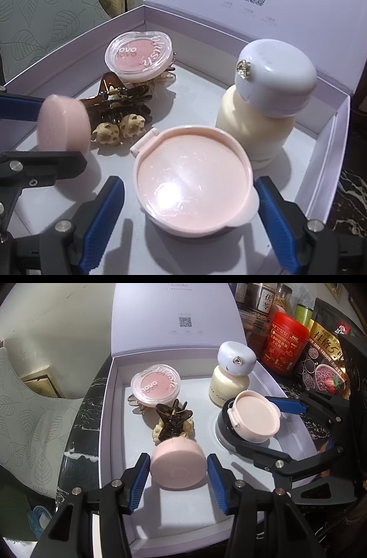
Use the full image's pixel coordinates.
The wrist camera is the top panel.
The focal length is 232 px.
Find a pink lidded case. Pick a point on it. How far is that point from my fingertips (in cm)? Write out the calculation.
Where the fingertips would meet: at (190, 181), depth: about 12.9 cm
Pink lidded case: at (194, 184), depth: about 10.8 cm
Ahead = object depth - fingertip depth = 10.8 - 12.9 = -2.1 cm
Right of the fingertips: about 0.1 cm
Down from the fingertips: about -0.4 cm
Total distance = sqrt(ahead^2 + right^2 + down^2) = sqrt((-2.1)^2 + 0.1^2 + (-0.4)^2) = 2.1 cm
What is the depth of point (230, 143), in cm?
12.1
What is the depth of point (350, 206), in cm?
15.3
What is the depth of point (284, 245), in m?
0.07
